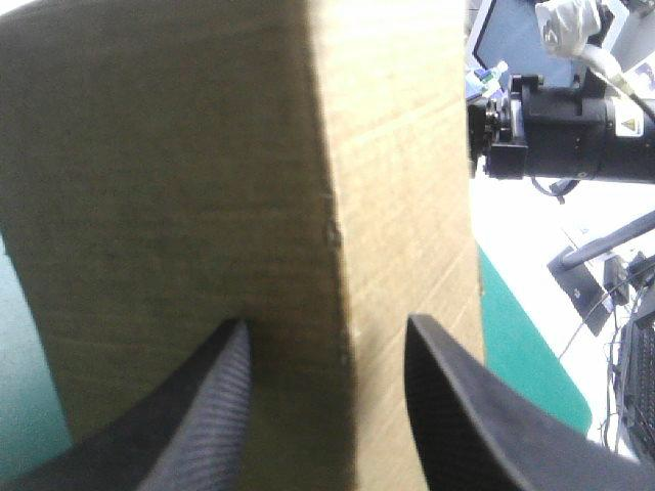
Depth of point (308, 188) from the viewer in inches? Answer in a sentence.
It's roughly 4.0 in from the lens.
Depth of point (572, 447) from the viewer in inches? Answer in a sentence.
It's roughly 2.6 in from the lens.
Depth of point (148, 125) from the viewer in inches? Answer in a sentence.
It's roughly 4.5 in from the lens.
